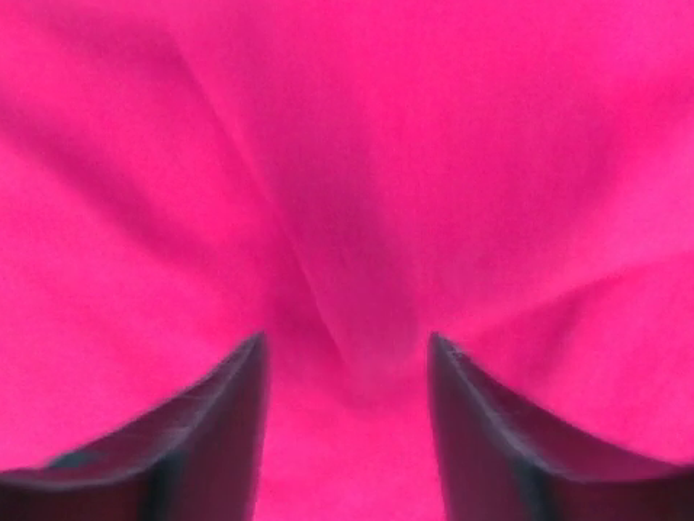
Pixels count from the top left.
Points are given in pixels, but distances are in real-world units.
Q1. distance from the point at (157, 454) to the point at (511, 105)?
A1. 170 mm

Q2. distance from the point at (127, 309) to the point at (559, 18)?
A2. 182 mm

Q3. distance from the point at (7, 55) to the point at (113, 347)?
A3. 100 mm

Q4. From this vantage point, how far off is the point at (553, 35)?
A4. 200 mm

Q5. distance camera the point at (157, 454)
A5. 80 mm

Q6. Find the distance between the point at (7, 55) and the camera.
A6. 182 mm

